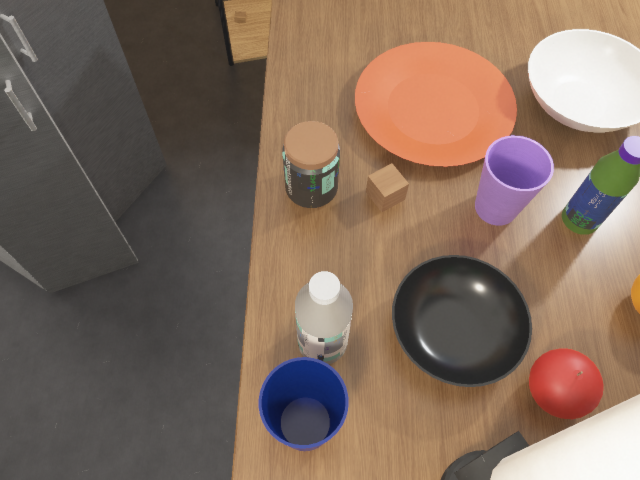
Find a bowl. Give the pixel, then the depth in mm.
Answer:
[587,80], 904 mm

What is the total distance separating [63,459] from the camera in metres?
1.434

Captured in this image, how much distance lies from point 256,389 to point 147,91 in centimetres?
156.9

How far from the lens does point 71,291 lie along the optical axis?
164.4 centimetres

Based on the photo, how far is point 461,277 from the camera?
73.2cm

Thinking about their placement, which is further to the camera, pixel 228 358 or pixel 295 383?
pixel 228 358

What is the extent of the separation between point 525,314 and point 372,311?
0.182 m

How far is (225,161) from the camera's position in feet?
6.099

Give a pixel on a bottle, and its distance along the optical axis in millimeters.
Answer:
(323, 318), 581 millimeters

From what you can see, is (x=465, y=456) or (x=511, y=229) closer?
(x=465, y=456)

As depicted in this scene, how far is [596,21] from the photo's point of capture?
973 millimetres

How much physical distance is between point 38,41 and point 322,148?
31.86 inches

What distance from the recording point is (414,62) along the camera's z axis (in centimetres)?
91.2

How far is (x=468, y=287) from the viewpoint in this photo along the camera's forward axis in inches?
28.82

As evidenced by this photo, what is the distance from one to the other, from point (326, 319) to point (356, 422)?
15.6 cm

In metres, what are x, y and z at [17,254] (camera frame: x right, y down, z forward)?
(-0.746, 0.036, 1.434)

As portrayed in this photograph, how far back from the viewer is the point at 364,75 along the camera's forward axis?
0.886 meters

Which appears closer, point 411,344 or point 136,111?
point 411,344

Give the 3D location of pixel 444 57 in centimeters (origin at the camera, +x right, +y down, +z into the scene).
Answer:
(19.5, -28.6, 91.3)
